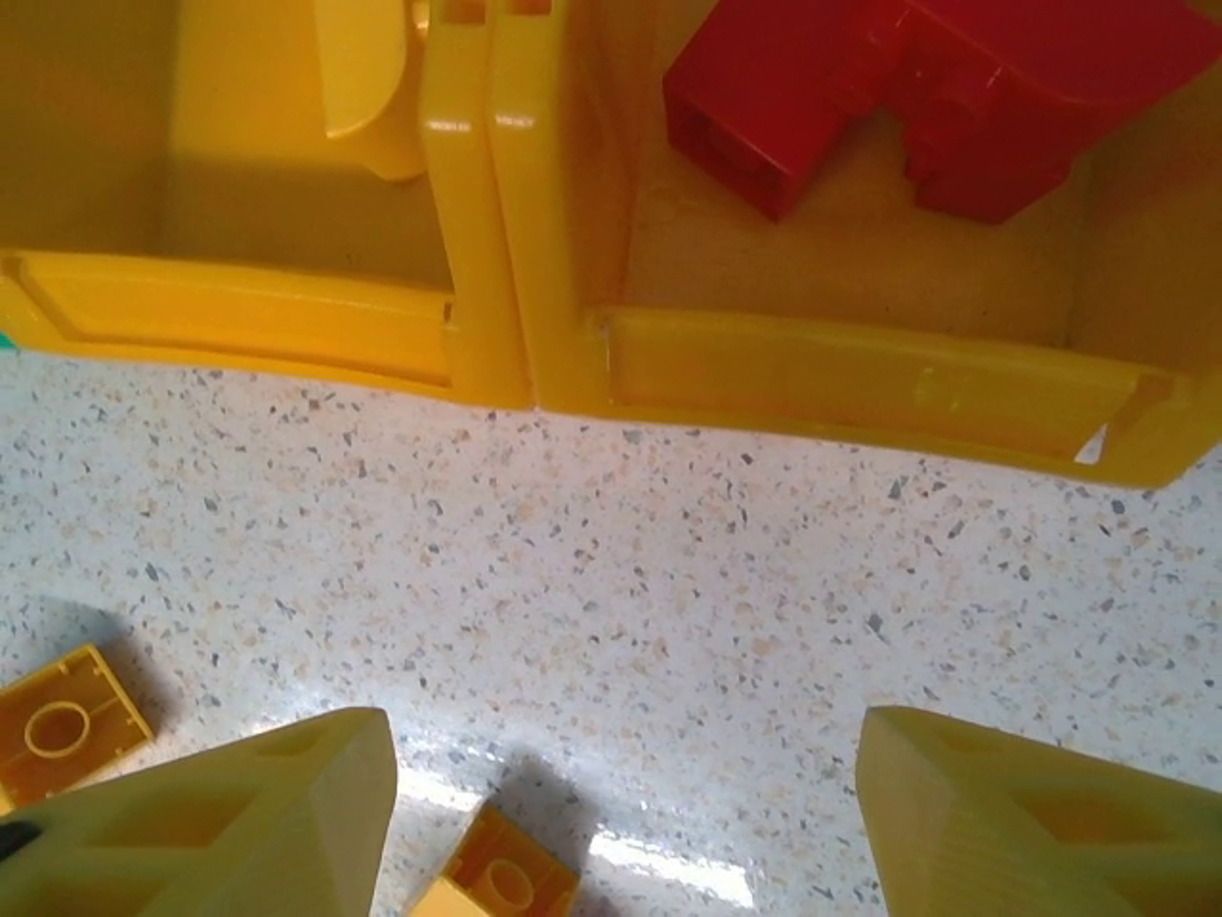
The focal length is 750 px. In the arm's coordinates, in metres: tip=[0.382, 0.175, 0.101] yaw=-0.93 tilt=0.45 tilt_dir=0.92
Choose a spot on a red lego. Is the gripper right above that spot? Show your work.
Red lego: pixel (1003, 90)
Where the gripper would land: (672, 597)
Error right in the picture ≈ 0.054 m
Error up in the picture ≈ 0.087 m
Picture right, in the arm's axes = (cos(yaw), sin(yaw)) = (cos(-0.93), sin(-0.93)) = (0.598, -0.802)
Picture up, in the arm's axes = (-sin(yaw), cos(yaw)) = (0.802, 0.598)
Move = error right × picture right + error up × picture up = 0.054 × (0.598, -0.802) + 0.087 × (0.802, 0.598) = (0.102, 0.009) m
New position = tip + move = (0.382, 0.175) + (0.102, 0.009) = (0.484, 0.184) m
Length of the move = √(0.102² + 0.009²) = 0.102 m
Lined up (within 0.02 m)? 0.102 ≥ 0.02, so no
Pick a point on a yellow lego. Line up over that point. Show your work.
Yellow lego: pixel (69, 721)
Where the gripper would land: (672, 597)
Error right in the picture ≈ -0.155 m
Error up in the picture ≈ -0.033 m
Picture right, in the arm's axes = (cos(yaw), sin(yaw)) = (cos(-0.93), sin(-0.93)) = (0.598, -0.802)
Picture up, in the arm's axes = (-sin(yaw), cos(yaw)) = (0.802, 0.598)
Move = error right × picture right + error up × picture up = -0.155 × (0.598, -0.802) + (-0.033) × (0.802, 0.598) = (-0.119, 0.105) m
New position = tip + move = (0.382, 0.175) + (-0.119, 0.105) = (0.263, 0.280) m
Length of the move = √((-0.119)² + 0.105²) = 0.159 m
Lined up before moving (within 0.02 m)? 0.159 ≥ 0.02, so no
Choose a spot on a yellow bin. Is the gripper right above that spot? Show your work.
Yellow bin: pixel (999, 314)
Where the gripper would land: (672, 597)
Error right in the picture ≈ 0.073 m
Error up in the picture ≈ 0.065 m
Picture right, in the arm's axes = (cos(yaw), sin(yaw)) = (cos(-0.93), sin(-0.93)) = (0.598, -0.802)
Picture up, in the arm's axes = (-sin(yaw), cos(yaw)) = (0.802, 0.598)
Move = error right × picture right + error up × picture up = 0.073 × (0.598, -0.802) + 0.065 × (0.802, 0.598) = (0.096, -0.020) m
New position = tip + move = (0.382, 0.175) + (0.096, -0.020) = (0.478, 0.155) m
Length of the move = √(0.096² + (-0.020)²) = 0.098 m
Lined up (within 0.02 m)? 0.098 ≥ 0.02, so no
